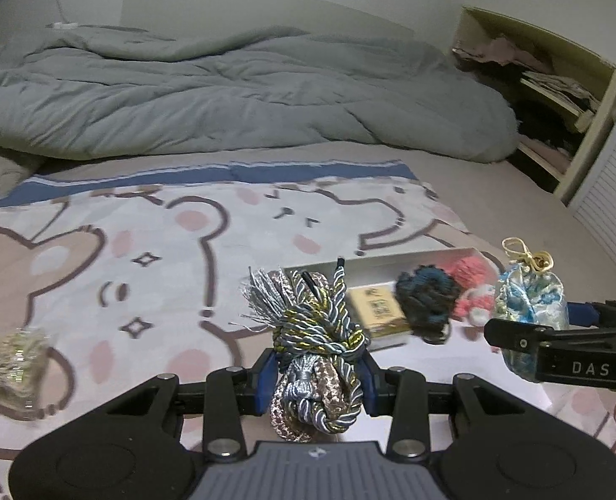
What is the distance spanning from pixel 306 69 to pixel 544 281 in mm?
869

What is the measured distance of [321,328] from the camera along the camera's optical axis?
135 millimetres

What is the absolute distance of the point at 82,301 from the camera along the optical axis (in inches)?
11.76

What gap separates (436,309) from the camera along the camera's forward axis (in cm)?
34.0

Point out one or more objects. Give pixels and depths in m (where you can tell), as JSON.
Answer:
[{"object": "pouch", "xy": [527, 304], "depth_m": 0.165}, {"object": "crumpled grey duvet", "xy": [233, 90], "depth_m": 0.672}, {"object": "open wardrobe shelf", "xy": [561, 86]}, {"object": "small beige card box", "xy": [378, 308], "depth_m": 0.347}, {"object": "bear-print blanket", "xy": [149, 246], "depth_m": 0.381}]

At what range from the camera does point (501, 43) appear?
0.996 m

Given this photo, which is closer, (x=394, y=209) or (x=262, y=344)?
(x=262, y=344)

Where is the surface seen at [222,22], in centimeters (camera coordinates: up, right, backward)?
(80.6, -29.8, -85.3)

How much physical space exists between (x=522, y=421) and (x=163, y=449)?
85 millimetres

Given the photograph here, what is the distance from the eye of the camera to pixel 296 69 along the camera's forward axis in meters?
0.810

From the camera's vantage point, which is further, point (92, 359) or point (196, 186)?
point (196, 186)

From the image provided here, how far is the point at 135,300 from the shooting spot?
31.8cm

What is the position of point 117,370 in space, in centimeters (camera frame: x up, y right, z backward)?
(-11.4, -19.0, -25.3)

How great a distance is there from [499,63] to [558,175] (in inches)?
21.39

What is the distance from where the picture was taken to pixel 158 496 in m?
0.038

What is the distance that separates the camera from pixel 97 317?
28.9 centimetres

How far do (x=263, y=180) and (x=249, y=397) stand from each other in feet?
1.618

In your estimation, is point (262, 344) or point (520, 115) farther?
point (520, 115)
